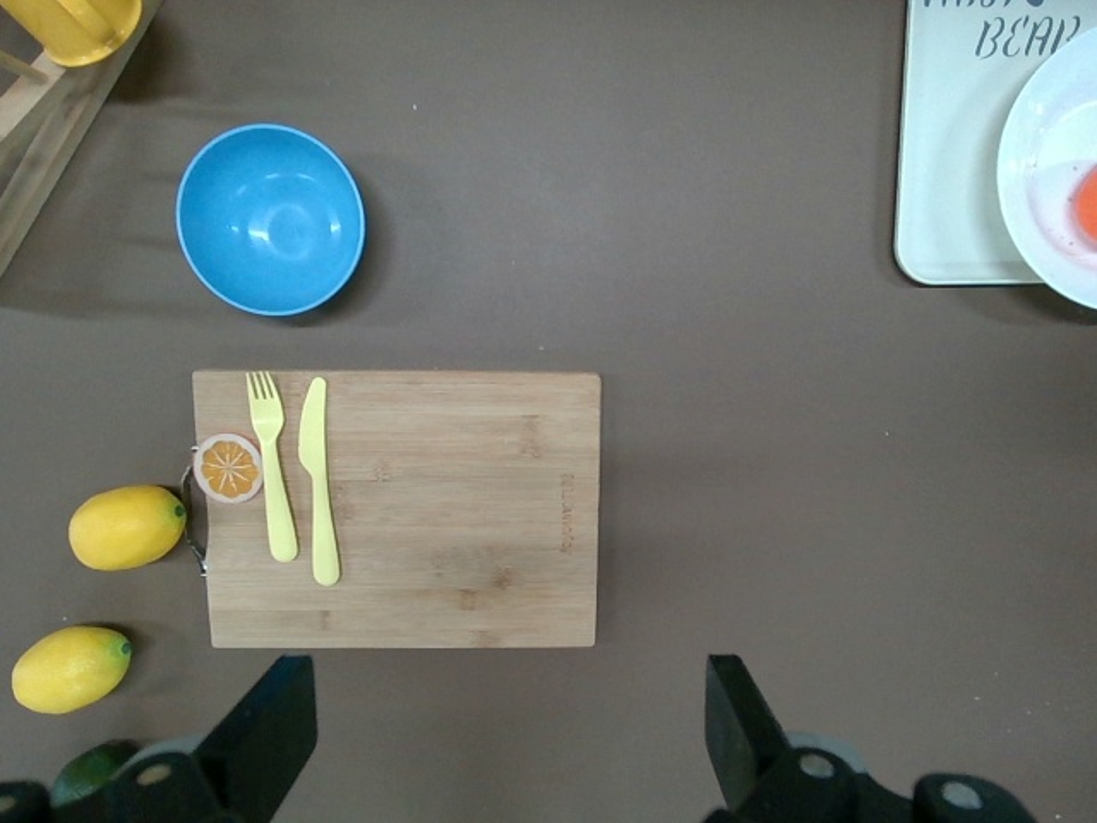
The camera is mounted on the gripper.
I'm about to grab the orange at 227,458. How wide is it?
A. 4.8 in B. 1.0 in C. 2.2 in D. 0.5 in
C
